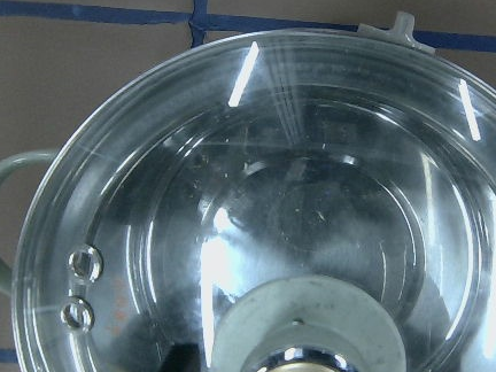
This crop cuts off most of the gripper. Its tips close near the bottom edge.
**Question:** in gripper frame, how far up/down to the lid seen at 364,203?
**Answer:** up by 2.8 centimeters

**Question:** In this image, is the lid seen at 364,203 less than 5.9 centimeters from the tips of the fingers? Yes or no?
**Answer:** no

